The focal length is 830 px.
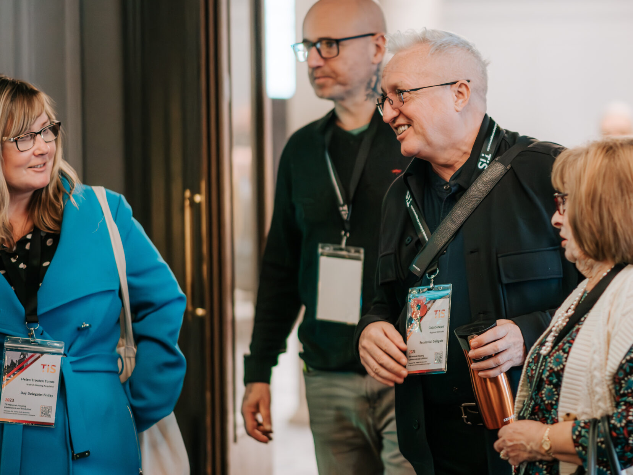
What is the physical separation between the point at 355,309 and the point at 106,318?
730 mm

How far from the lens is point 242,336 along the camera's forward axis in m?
3.96

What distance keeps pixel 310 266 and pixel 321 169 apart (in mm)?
291

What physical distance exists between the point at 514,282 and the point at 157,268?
0.86 metres

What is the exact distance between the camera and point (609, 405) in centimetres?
134

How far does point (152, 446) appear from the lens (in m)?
2.09

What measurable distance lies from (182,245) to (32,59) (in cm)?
82

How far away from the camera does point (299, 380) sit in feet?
19.5

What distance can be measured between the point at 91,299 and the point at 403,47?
3.08 ft

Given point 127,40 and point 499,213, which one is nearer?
point 499,213

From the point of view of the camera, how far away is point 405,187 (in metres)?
2.01

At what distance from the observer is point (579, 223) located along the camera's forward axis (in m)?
1.41

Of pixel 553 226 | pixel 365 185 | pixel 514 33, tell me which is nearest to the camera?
pixel 553 226

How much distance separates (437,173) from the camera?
1.97 meters

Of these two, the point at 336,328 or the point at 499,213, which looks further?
the point at 336,328

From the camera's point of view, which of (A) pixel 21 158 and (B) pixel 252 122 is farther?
(B) pixel 252 122

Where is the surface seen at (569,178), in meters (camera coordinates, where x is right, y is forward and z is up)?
(0.45, 1.44, 0.11)

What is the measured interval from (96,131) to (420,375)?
1711 millimetres

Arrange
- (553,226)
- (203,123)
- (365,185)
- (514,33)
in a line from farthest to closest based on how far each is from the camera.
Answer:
(514,33) > (203,123) > (365,185) > (553,226)

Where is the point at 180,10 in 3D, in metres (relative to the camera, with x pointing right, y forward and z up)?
(-0.49, 3.00, 0.82)

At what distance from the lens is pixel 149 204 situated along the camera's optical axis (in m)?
3.09

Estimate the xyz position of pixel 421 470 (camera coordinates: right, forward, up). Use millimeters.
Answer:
(239, 1886, -530)

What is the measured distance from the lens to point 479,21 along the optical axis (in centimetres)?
882
